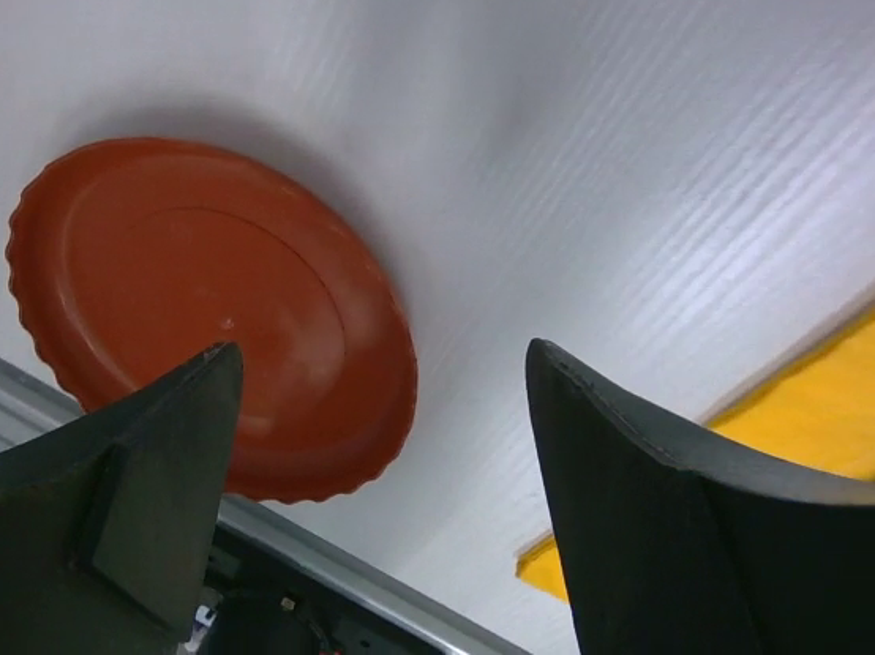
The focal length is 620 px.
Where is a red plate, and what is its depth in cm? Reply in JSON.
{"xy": [157, 248], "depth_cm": 24.4}
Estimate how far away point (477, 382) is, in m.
0.235
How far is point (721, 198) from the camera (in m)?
0.173
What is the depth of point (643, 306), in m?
0.198
